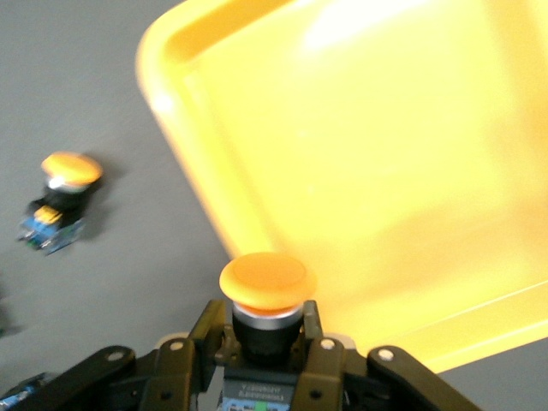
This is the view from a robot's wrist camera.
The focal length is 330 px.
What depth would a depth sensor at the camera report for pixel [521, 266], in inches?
11
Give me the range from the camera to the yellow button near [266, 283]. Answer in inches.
5
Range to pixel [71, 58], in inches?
11
